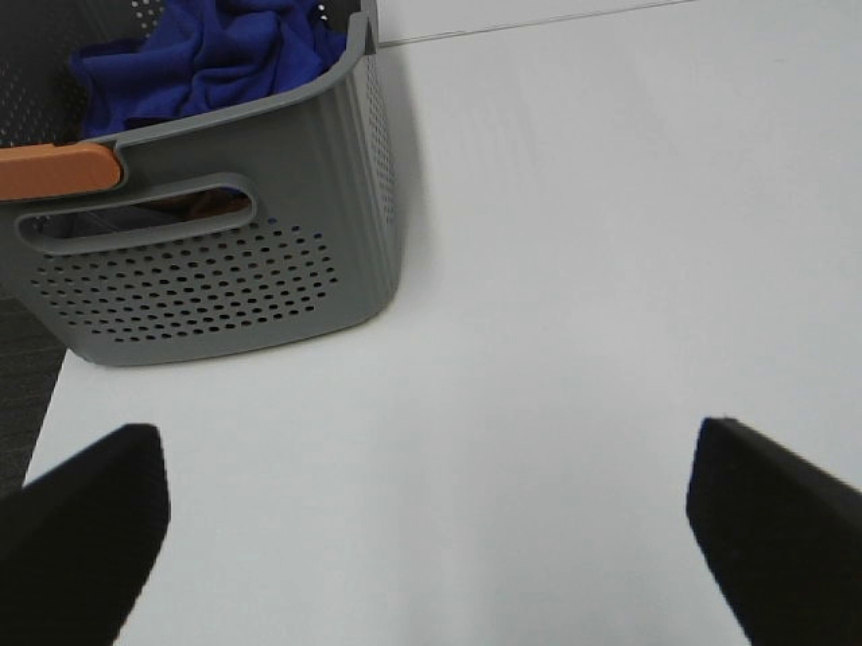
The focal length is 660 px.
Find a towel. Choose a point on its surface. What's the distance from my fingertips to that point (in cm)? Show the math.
Where the fingertips would meet: pixel (428, 468), depth ≈ 12.1 cm
Towel: pixel (204, 61), depth ≈ 51.6 cm
Forward = object depth - fingertip depth = 51.6 - 12.1 = 39.5 cm
Right of the fingertips ≈ -17.3 cm
Down from the fingertips ≈ -21.1 cm
Total distance = √(forward² + right² + down²) = √(39.5² + (-17.3)² + (-21.1)²) = 48.0 cm
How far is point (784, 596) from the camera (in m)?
0.095
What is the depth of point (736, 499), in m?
0.106
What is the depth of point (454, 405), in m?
0.411
